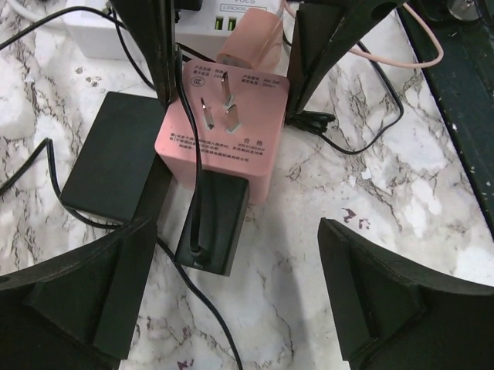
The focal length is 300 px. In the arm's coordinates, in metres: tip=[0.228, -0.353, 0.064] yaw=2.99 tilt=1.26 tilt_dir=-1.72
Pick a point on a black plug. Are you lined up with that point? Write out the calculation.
Black plug: at (214, 223)
Spot straight below the gripper: (235, 226)
Error right in the image ≈ -0.010 m
Error up in the image ≈ 0.000 m
Image right, in the arm's axes = (cos(yaw), sin(yaw)) = (cos(2.99), sin(2.99)) = (-0.989, 0.151)
Image up, in the arm's axes = (-sin(yaw), cos(yaw)) = (-0.151, -0.989)
Move = error right × image right + error up × image up = -0.010 × (-0.989, 0.151) + 0.000 × (-0.151, -0.989) = (0.010, -0.002) m
Goal = tip + move = (0.228, -0.353) + (0.010, -0.002) = (0.238, -0.355) m
Distance to move = √(0.010² + (-0.002)²) = 0.010 m
Lined up (within 0.02 m)? 0.010 < 0.02, so yes
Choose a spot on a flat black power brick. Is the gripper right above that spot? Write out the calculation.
Flat black power brick: at (112, 157)
Spot straight below the gripper: (235, 226)
Error right in the image ≈ -0.066 m
Error up in the image ≈ 0.036 m
Image right, in the arm's axes = (cos(yaw), sin(yaw)) = (cos(2.99), sin(2.99)) = (-0.989, 0.151)
Image up, in the arm's axes = (-sin(yaw), cos(yaw)) = (-0.151, -0.989)
Move = error right × image right + error up × image up = -0.066 × (-0.989, 0.151) + 0.036 × (-0.151, -0.989) = (0.060, -0.046) m
Goal = tip + move = (0.228, -0.353) + (0.060, -0.046) = (0.288, -0.399) m
Distance to move = √(0.060² + (-0.046)²) = 0.076 m
Lined up (within 0.02 m)? 0.076 ≥ 0.02, so no
